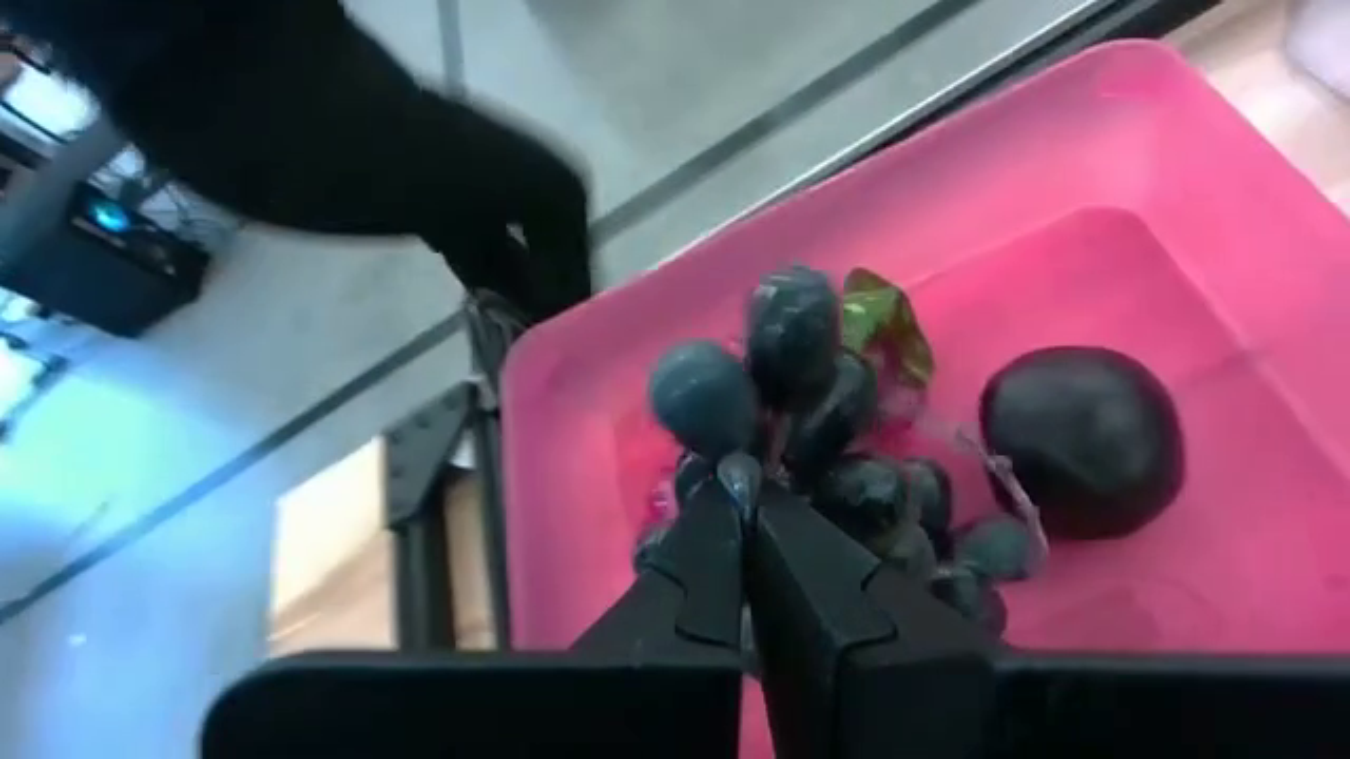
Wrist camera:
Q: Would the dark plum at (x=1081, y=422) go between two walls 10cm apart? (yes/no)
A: yes
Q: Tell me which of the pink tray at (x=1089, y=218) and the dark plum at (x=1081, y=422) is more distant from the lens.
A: pink tray
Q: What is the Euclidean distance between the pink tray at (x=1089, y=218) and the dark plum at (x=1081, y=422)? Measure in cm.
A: 11.7
